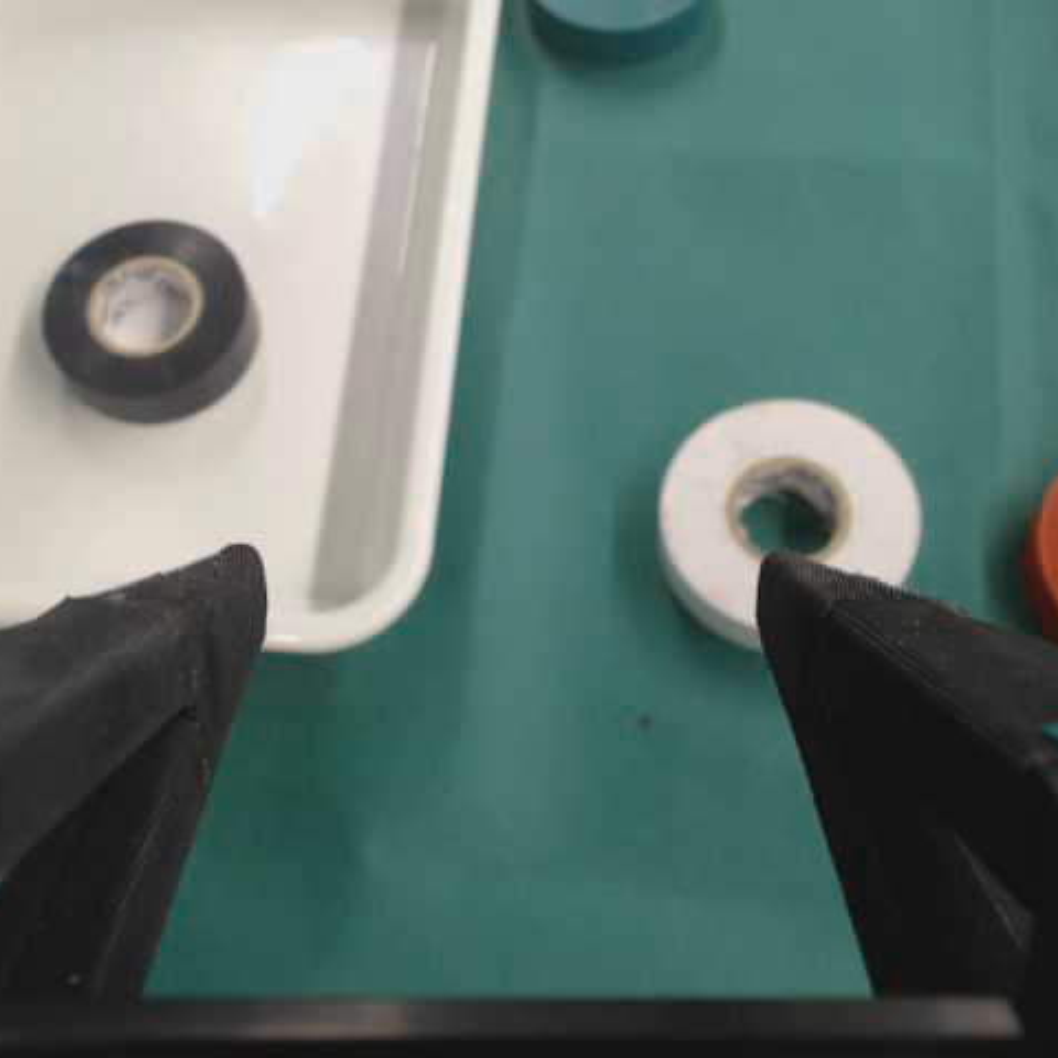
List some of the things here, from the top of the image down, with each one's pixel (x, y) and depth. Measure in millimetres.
1. black tape roll: [153, 322]; 471 mm
2. white tape roll: [836, 463]; 429 mm

